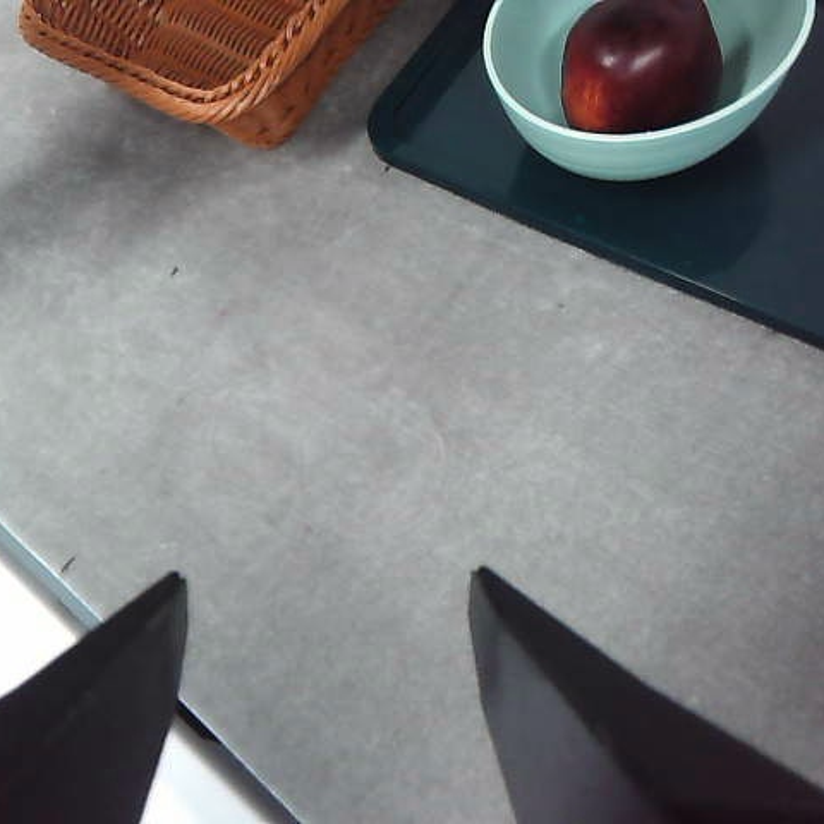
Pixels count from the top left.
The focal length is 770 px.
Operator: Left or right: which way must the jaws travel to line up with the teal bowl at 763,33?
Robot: right
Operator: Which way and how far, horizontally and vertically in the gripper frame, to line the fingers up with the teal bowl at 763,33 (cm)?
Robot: right by 17.3 centimeters, then up by 10.0 centimeters
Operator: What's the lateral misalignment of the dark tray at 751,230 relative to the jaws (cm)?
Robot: right by 17.1 centimeters
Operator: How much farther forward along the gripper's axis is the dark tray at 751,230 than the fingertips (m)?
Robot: 0.213 meters
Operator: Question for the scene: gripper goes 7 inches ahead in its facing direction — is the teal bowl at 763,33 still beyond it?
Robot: yes
